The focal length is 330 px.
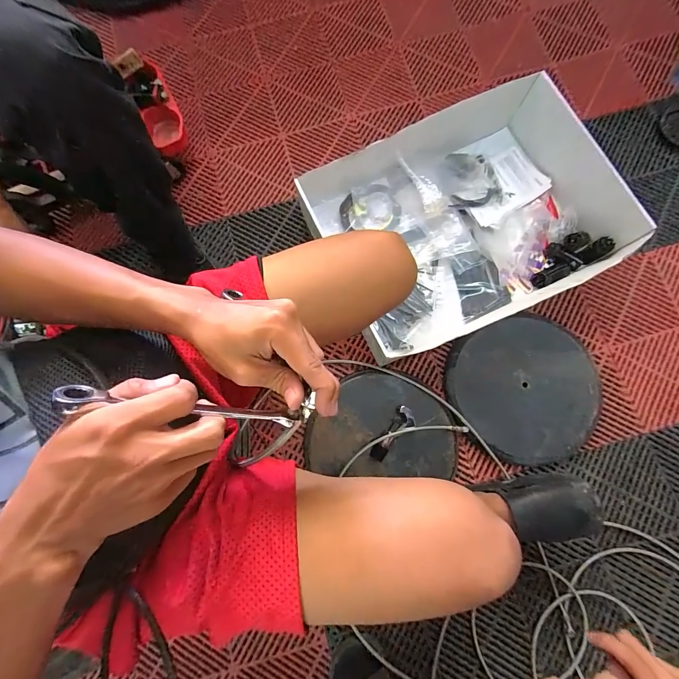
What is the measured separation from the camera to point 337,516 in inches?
11.69

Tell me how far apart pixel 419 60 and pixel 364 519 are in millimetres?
1199

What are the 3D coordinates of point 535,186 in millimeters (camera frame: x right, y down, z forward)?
(499, -389, 839)

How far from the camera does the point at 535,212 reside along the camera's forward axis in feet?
2.734

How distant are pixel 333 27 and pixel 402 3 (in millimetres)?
297

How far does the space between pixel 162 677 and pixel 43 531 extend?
0.792 metres

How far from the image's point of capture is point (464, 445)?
0.740 m

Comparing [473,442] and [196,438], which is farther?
[473,442]

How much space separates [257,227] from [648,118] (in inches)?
43.97

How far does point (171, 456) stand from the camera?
0.205m

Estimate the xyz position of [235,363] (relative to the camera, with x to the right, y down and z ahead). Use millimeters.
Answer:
(-77, 18, 244)

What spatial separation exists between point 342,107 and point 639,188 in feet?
2.686

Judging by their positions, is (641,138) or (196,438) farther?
(641,138)

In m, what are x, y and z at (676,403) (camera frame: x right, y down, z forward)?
(0.770, 0.147, 0.752)

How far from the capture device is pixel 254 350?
0.243m

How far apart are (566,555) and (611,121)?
3.662 ft

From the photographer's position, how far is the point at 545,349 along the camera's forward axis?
76.0cm

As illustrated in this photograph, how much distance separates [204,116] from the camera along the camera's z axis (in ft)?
3.085

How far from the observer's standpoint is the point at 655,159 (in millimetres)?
885

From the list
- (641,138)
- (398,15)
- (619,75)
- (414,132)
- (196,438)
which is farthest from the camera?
(398,15)

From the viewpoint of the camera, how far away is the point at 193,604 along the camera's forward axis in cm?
28.0

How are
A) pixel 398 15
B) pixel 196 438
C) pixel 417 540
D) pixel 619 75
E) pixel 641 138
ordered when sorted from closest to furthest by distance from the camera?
pixel 196 438 → pixel 417 540 → pixel 641 138 → pixel 619 75 → pixel 398 15

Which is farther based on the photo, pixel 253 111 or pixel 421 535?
pixel 253 111
